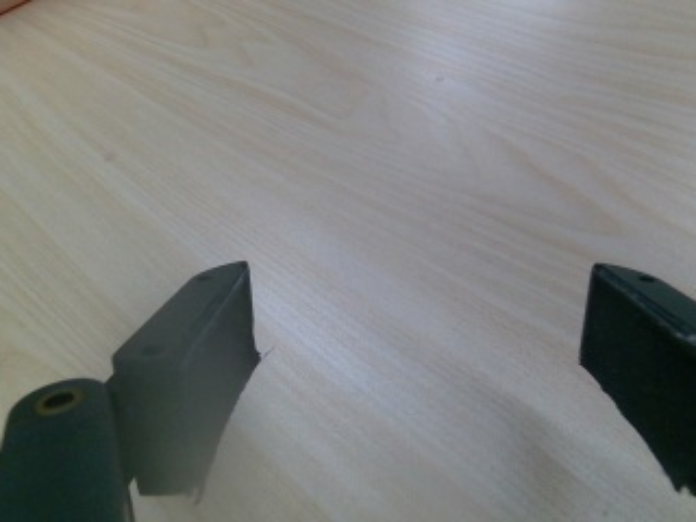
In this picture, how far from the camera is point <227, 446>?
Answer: 143 mm
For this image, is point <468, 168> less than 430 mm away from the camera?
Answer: Yes
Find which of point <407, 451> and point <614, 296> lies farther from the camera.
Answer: Point <407, 451>
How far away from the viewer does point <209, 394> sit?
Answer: 78 mm
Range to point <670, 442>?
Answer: 72 mm
